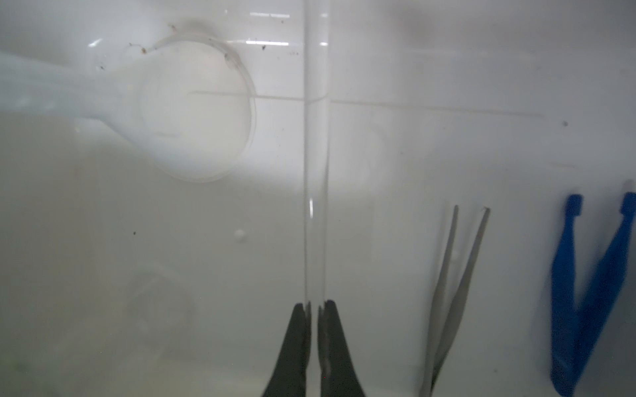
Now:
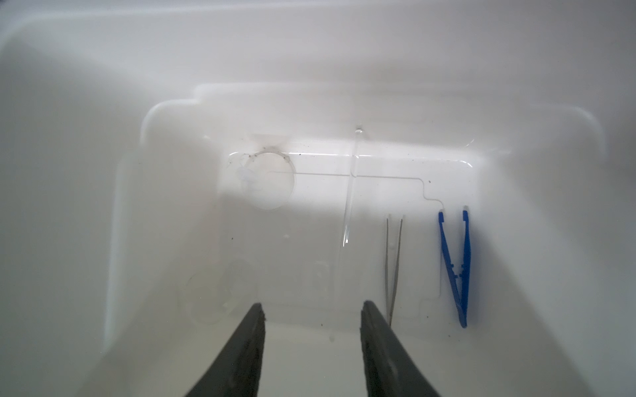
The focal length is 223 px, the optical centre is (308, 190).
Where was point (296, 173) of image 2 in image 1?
[256, 96]
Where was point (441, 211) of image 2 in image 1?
[577, 193]
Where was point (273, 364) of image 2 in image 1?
out of view
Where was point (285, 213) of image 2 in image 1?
[236, 189]
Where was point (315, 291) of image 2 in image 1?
hidden
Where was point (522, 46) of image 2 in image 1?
out of view
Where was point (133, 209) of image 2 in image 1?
out of view
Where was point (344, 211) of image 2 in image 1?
[363, 188]
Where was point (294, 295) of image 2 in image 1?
[261, 333]
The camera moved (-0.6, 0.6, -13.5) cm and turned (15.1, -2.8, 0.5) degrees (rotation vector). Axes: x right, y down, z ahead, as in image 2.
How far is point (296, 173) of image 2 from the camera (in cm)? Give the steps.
In image 1: (256, 96)
Lens distortion: small
With the camera's turn undone = (256, 96) rotated by (-15.1, 2.8, -0.5) degrees = (270, 161)
Disparity in x = 270 − 296 = -26 px
Pixels from centre = 270 − 308 = -38 px
Depth = (focal length × move right − pixels from centre × move ahead) / disparity = (223 × (-0.6) − (-38) × (-13.5)) / (-26) = (-133.8 − 513) / (-26) = -646.8 / (-26) = 24.9 cm
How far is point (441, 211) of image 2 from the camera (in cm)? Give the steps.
In image 1: (577, 193)
Lens distortion: small
With the camera's turn undone = (577, 193) rotated by (-15.1, 2.8, -0.5) degrees = (617, 253)
Disparity in x = 617 − 441 = 176 px
Pixels from centre = 617 − 308 = 309 px
Depth = (focal length × move right − pixels from centre × move ahead) / disparity = (223 × (-0.6) − 309 × (-13.5)) / 176 = (-133.8 − (-4171.5)) / 176 = 4037.7 / 176 = 22.9 cm
